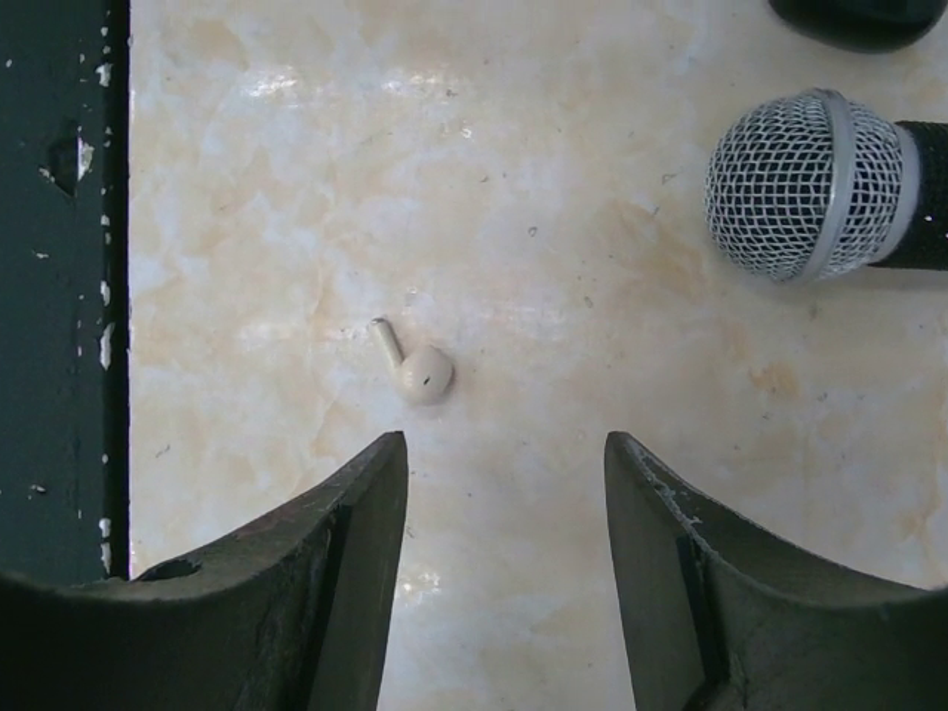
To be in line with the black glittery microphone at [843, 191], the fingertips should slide 3.1 inches to the right.
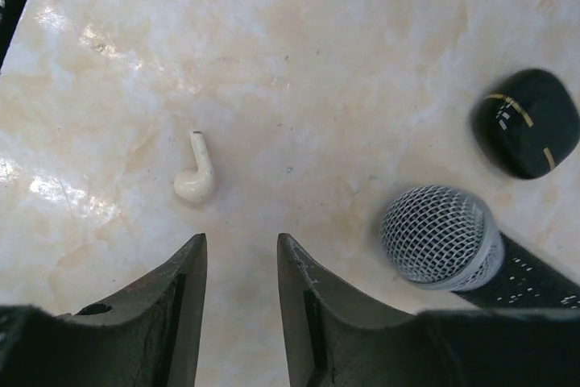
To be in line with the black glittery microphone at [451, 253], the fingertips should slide 3.5 inches to the right.
